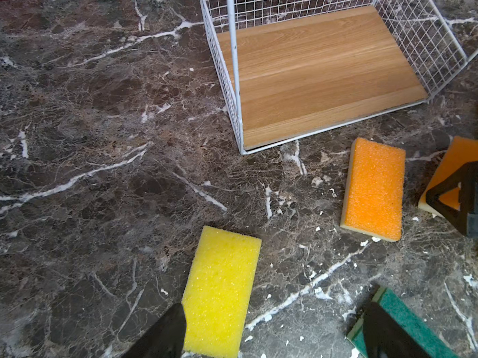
If the arm picks up the orange sponge @ x=466, y=150 and sets it down on the yellow rectangular foam sponge @ x=221, y=278, is its sideways motion in the image leftward?
Yes

Suppose each object is pasted where the other one was. Is the yellow rectangular foam sponge @ x=221, y=278 now to the right or left of the orange sponge @ x=466, y=150?
Right

Which has less clearance from the photo's bottom edge, the yellow rectangular foam sponge @ x=221, y=278 or the orange sponge @ x=466, y=150?
The yellow rectangular foam sponge

